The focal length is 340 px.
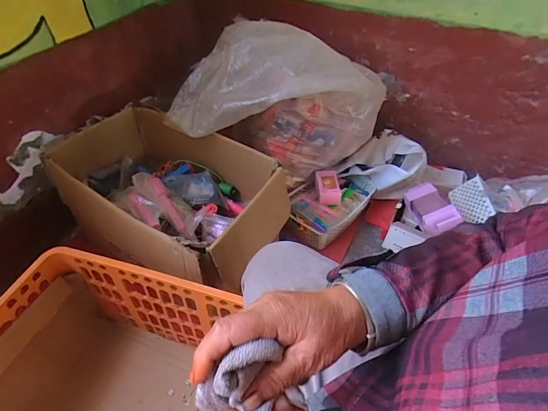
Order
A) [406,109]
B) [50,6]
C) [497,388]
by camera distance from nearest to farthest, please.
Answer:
1. [497,388]
2. [50,6]
3. [406,109]

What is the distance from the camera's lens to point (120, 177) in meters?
1.05

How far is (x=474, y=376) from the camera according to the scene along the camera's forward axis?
201 mm

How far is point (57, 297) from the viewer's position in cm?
70.3

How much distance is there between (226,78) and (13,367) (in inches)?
32.21

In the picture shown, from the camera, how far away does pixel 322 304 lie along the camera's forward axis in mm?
263

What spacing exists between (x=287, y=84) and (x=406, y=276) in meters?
0.65

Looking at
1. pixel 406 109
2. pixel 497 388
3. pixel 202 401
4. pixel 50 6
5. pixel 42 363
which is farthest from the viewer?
pixel 406 109

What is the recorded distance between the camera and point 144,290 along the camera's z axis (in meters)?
0.69

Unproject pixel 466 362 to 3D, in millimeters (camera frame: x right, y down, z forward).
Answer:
(119, 96, 211)

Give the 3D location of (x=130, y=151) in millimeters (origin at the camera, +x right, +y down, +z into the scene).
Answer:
(-461, -174, 1100)

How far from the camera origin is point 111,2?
1.05 m

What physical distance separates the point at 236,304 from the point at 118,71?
0.91m

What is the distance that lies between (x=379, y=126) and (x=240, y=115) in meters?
0.60

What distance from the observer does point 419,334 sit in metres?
0.27

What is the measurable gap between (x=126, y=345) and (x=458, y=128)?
1.18 metres

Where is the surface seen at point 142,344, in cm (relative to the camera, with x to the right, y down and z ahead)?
(-31.7, 33.5, 82.7)

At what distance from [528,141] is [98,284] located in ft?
4.12

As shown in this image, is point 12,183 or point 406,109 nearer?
point 12,183

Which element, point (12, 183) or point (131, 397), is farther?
point (12, 183)

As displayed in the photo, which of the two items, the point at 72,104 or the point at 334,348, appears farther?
the point at 72,104

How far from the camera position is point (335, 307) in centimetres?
26.4

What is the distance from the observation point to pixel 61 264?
695mm
